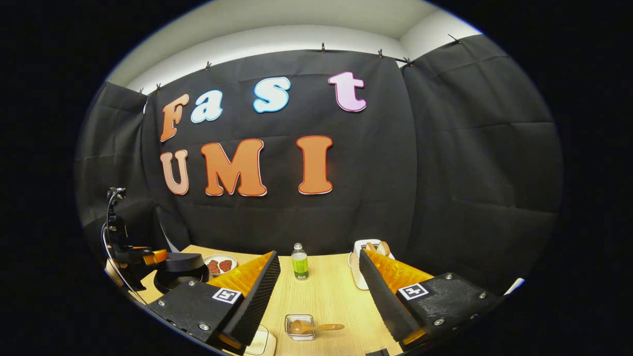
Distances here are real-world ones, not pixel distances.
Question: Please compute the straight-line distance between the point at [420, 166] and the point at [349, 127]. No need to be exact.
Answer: ~46 cm.

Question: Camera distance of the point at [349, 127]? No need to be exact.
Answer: ~78 cm.

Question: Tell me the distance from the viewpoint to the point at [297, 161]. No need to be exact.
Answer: ~79 cm.

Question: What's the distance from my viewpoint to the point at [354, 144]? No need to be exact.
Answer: ~79 cm.

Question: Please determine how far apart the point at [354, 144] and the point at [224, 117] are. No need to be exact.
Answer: ~71 cm.

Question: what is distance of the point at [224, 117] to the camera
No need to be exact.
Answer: ~74 cm.

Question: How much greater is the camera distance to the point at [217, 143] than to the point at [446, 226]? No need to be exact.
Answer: ~17 cm.

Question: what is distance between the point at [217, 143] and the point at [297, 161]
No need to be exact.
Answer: ~45 cm.

